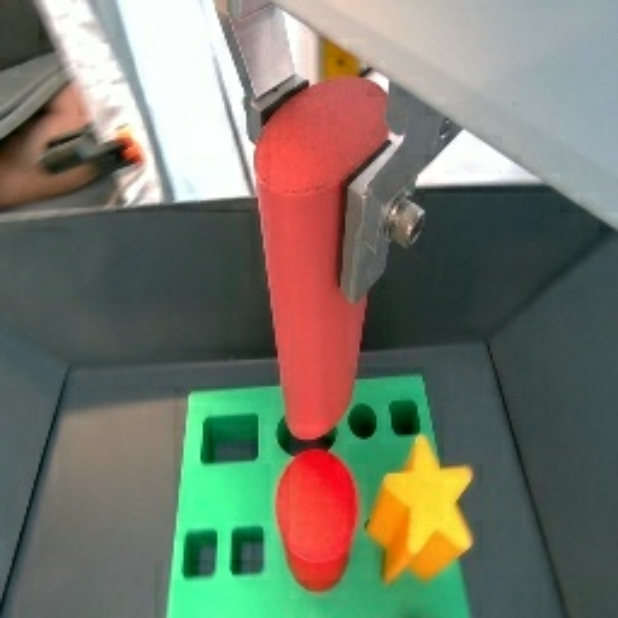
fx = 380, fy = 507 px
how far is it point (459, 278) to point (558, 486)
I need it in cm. 17.1 cm
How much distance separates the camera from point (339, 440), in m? 0.344 m
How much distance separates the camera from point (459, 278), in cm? 39.6 cm
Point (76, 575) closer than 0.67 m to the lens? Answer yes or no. Yes
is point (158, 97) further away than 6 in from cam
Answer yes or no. Yes
